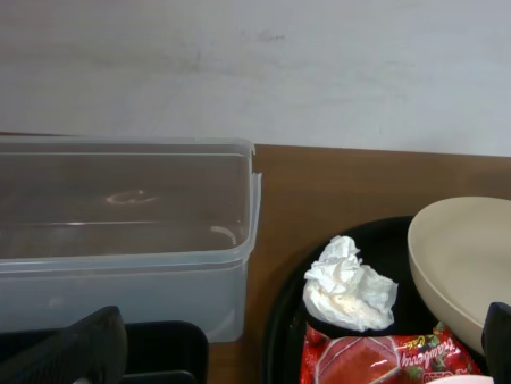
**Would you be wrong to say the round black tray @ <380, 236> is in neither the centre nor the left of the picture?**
no

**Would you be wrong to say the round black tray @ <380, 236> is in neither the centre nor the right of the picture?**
yes

